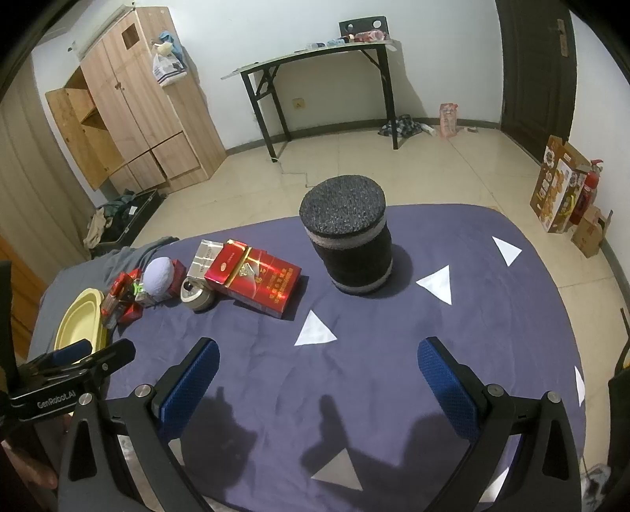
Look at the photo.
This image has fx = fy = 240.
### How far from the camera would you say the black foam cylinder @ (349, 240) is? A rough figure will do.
19 cm

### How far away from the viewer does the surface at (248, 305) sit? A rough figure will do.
29 cm

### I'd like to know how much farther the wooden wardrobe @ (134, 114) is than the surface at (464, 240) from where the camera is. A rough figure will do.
108 cm

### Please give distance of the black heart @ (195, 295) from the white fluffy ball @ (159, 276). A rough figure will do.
8 cm

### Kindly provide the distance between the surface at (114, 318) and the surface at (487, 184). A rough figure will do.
176 cm

